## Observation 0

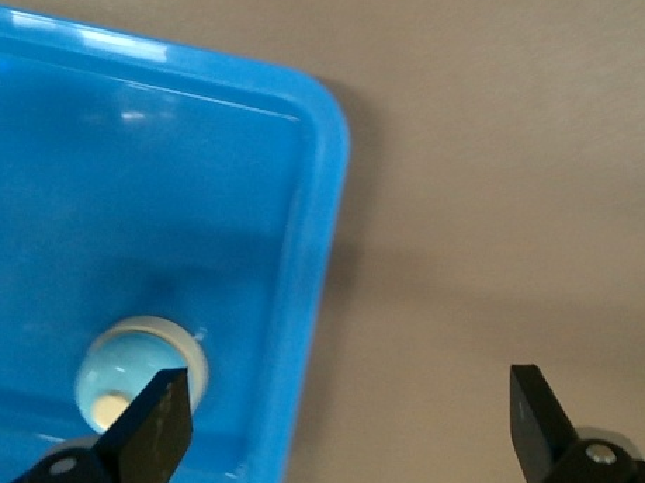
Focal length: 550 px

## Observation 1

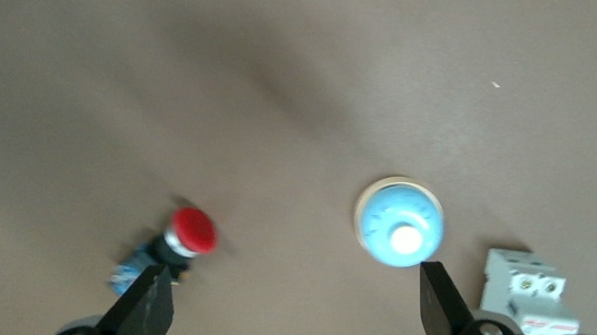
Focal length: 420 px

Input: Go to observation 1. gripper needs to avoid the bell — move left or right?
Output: left
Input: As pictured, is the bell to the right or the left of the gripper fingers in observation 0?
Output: left
